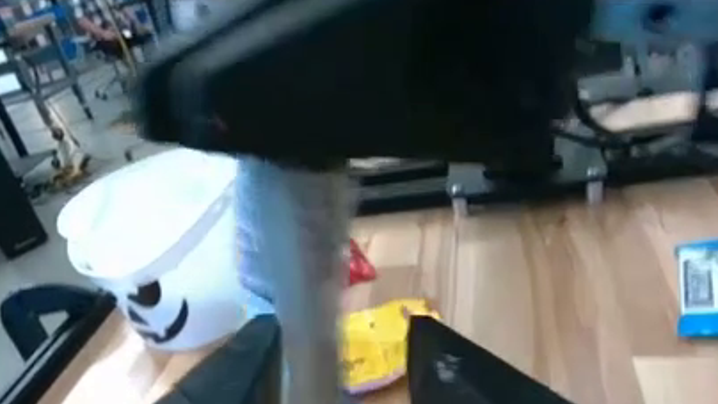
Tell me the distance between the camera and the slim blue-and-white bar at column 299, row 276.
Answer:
It's 11.0 centimeters away.
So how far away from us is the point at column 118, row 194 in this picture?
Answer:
That's 46.8 centimeters.
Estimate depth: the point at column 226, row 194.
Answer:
39.6 centimeters from the camera.
